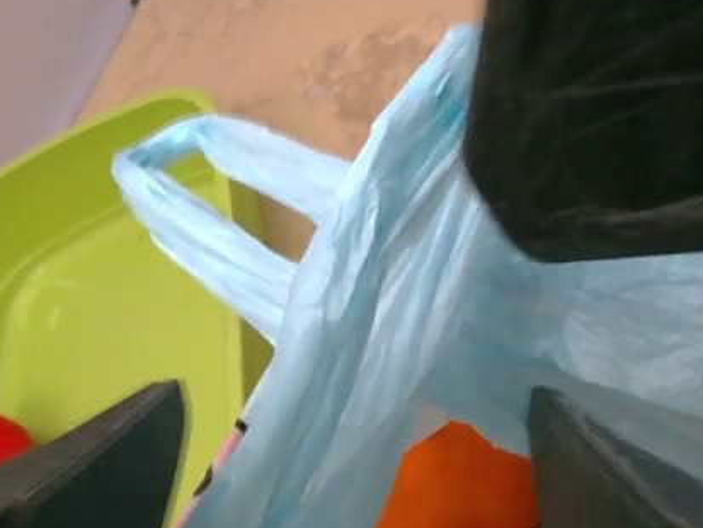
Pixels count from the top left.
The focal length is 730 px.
Operator: Which of the point at 363,123 or the point at 252,360 is the shorter distance from the camera?
Robot: The point at 252,360
Operator: Which is nearer in depth, the point at 252,26 or the point at 43,419?
Robot: The point at 43,419
Operator: Measure the point at 363,123 to the point at 133,241, straight line.
Robot: 19.1 cm
Operator: Tell me how far it is between the point at 43,419 and the point at 280,36.
Robot: 33.0 cm
Operator: the camera and the point at 133,241 more than 40 cm apart?
Robot: Yep
Operator: Distance of the point at 34,428 from the lens?
Robot: 50.5 cm
Operator: Checking: how far is the point at 280,36 from my camera right now?
Robot: 57.7 cm
